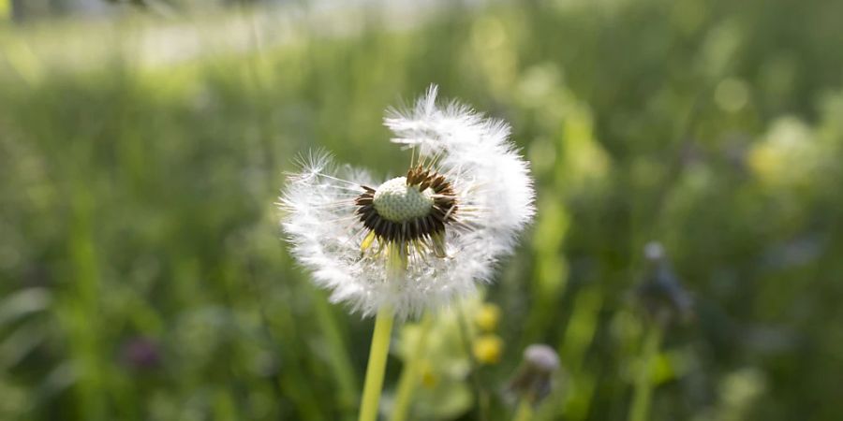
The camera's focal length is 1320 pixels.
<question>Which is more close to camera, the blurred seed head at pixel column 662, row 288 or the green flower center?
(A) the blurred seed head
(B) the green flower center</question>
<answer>B</answer>
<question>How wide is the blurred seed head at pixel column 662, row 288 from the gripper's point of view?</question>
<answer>0.012 metres</answer>
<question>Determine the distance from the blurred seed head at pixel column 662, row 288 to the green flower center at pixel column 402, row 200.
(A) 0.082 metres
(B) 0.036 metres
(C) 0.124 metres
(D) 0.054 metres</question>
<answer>C</answer>
